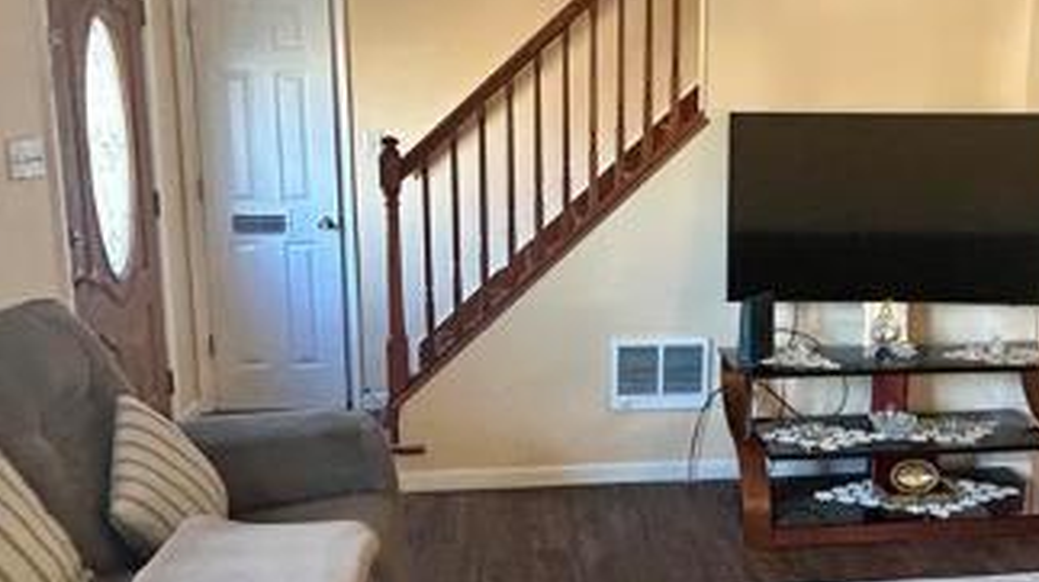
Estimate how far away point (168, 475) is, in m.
2.21
